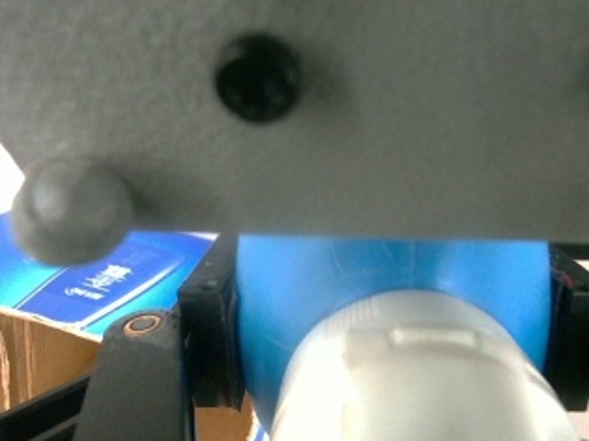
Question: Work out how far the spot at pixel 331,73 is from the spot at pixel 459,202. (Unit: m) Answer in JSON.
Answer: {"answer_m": 0.020}

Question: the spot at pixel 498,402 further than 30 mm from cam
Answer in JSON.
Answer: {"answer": true}

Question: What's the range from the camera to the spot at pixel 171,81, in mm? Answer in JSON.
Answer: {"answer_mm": 39}

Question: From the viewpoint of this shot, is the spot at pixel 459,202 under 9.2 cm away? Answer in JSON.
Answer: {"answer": true}

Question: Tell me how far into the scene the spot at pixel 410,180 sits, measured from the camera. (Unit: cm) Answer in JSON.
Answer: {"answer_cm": 4.3}

